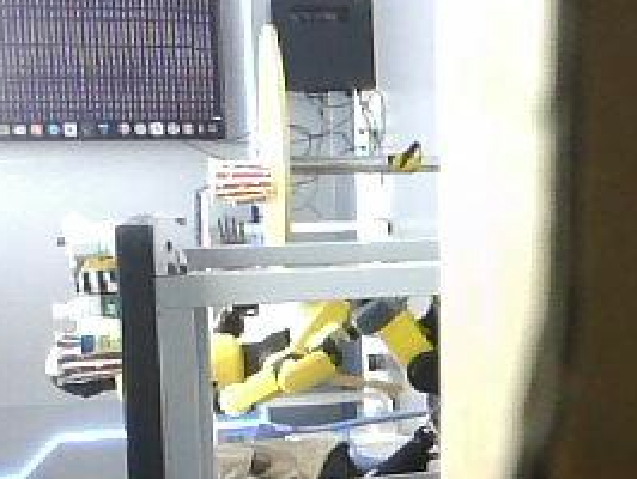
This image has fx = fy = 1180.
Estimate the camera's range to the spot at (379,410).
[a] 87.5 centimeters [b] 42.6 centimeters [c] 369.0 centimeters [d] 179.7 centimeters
c
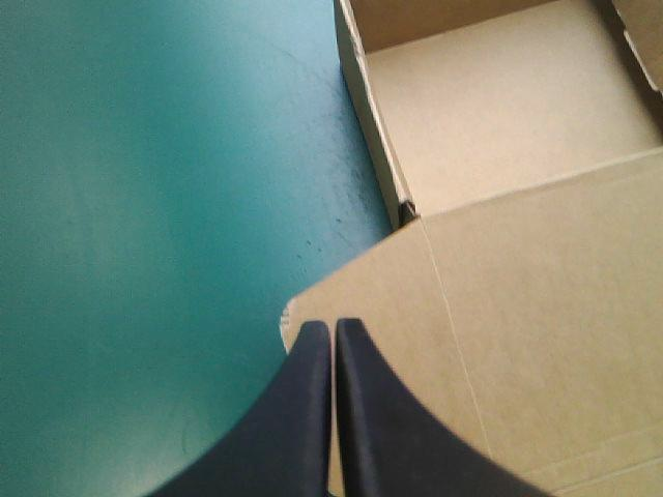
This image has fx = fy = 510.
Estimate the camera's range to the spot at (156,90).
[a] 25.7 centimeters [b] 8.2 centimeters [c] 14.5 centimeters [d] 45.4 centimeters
d
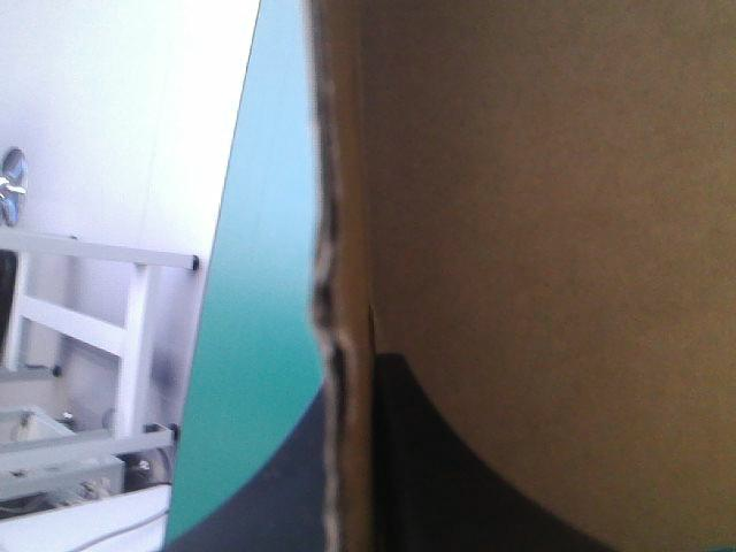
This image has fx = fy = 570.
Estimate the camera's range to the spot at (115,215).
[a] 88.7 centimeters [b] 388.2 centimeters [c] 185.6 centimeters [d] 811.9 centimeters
c
